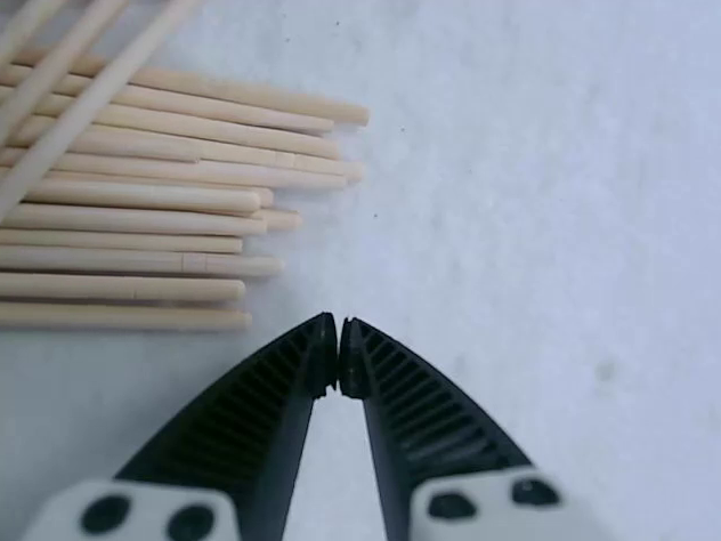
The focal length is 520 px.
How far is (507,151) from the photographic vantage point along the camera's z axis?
0.569 feet

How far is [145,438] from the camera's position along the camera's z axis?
133mm

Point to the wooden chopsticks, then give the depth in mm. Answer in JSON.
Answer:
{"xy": [135, 216], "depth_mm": 129}

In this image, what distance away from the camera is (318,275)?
0.151 m

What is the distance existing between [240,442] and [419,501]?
0.033 m

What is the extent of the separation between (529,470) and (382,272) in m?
0.083

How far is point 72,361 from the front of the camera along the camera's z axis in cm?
13.0

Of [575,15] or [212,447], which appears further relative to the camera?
[575,15]

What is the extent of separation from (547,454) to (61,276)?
149mm

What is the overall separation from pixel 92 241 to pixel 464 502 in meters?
0.103

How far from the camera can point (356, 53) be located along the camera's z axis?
162 mm

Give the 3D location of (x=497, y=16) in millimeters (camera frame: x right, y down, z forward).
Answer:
(47, -87, 178)

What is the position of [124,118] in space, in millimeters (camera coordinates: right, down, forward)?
(-60, -39, 132)

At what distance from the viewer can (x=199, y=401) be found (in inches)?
3.94

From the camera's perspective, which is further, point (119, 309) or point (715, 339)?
point (715, 339)

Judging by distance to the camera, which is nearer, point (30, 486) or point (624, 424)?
point (30, 486)

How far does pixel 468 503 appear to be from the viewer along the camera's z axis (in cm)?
7.6

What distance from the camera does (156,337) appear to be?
136mm
